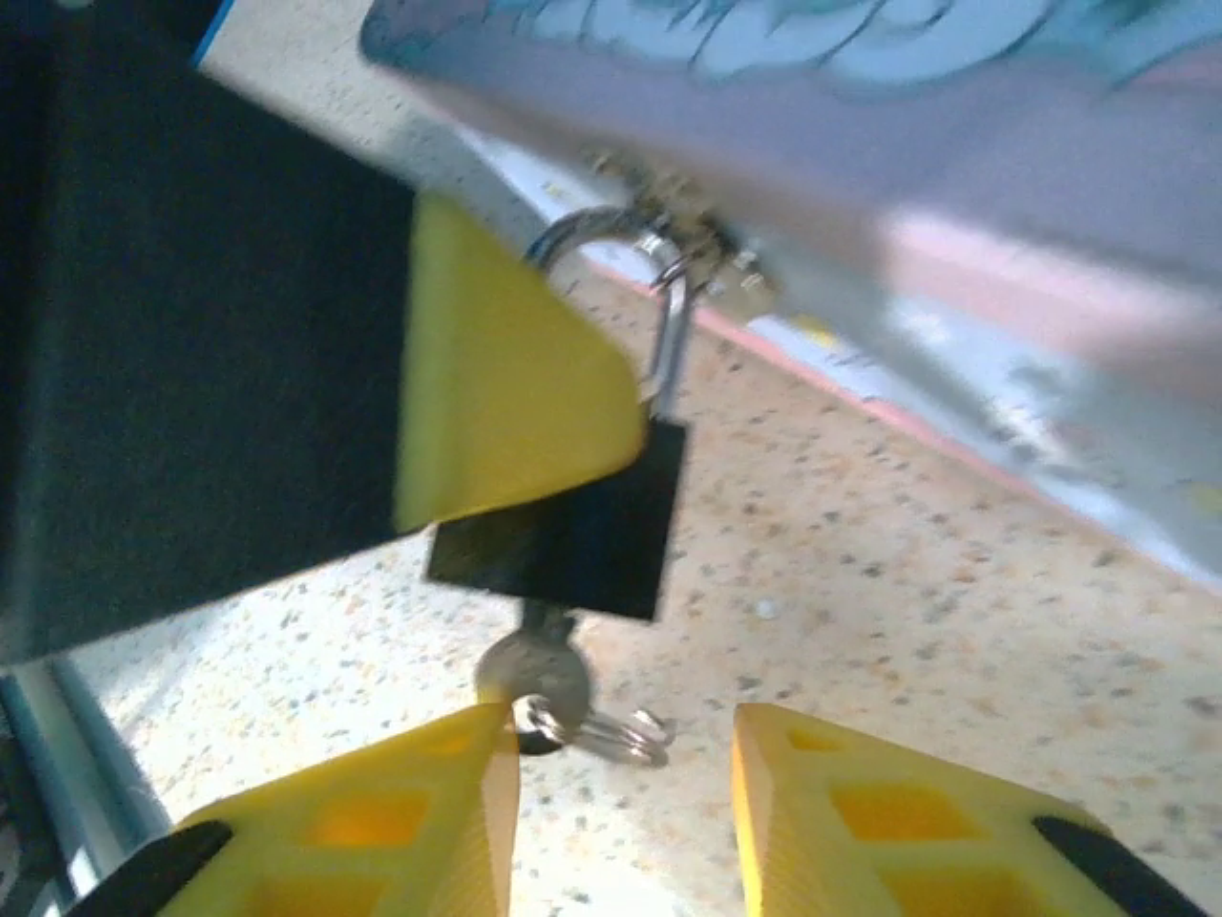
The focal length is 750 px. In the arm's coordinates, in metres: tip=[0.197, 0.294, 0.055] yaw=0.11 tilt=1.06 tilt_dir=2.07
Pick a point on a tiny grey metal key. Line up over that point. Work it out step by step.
Tiny grey metal key: at (531, 675)
Where the gripper would land: (772, 771)
Offset right in the image ≈ -0.010 m
Offset up in the image ≈ 0.008 m
Image right, in the arm's axes = (cos(yaw), sin(yaw)) = (cos(0.11), sin(0.11)) = (0.994, 0.110)
Image up, in the arm's axes = (-sin(yaw), cos(yaw)) = (-0.110, 0.994)
Move = offset right × image right + offset up × image up = -0.010 × (0.994, 0.110) + 0.008 × (-0.110, 0.994) = (-0.011, 0.007) m
Goal = tip + move = (0.197, 0.294) + (-0.011, 0.007) = (0.186, 0.301) m
Length of the move = √((-0.011)² + 0.007²) = 0.013 m
Lined up before moving (within 0.02 m)? 0.013 < 0.02, so yes
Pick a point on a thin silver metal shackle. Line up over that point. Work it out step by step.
Thin silver metal shackle: at (671, 341)
Where the gripper would land: (772, 771)
Offset right in the image ≈ 0.012 m (measured in the arm's xy plane; from this camera angle, the point appears left of the landing spot)
Offset up in the image ≈ 0.053 m
Image right, in the arm's axes = (cos(yaw), sin(yaw)) = (cos(0.11), sin(0.11)) = (0.994, 0.110)
Image up, in the arm's axes = (-sin(yaw), cos(yaw)) = (-0.110, 0.994)
Move = offset right × image right + offset up × image up = 0.012 × (0.994, 0.110) + 0.053 × (-0.110, 0.994) = (0.006, 0.054) m
Goal = tip + move = (0.197, 0.294) + (0.006, 0.054) = (0.203, 0.348) m
Length of the move = √(0.006² + 0.054²) = 0.054 m
Lined up before moving (within 0.02 m)? 0.054 ≥ 0.02, so no
